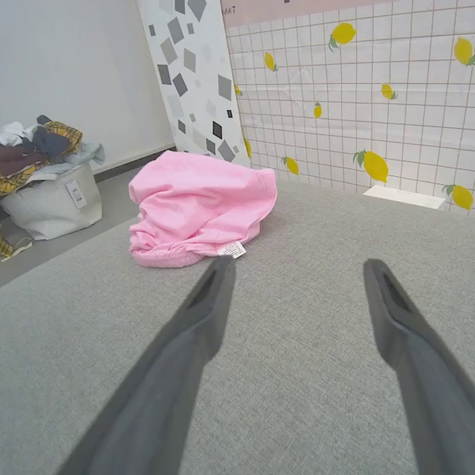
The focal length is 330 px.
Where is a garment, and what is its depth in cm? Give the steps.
Position in the image: (203, 196)
Endpoints: (140, 209), (272, 209)
Size in pixels = 272 - 140 = 132 px
Real size ≈ 14.8 cm
Depth = focal length · real size / size in pixels = 330 · 14.8 / 132 = 37.0 cm
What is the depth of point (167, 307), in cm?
30.9
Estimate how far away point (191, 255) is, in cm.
35.4
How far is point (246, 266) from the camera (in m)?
0.343
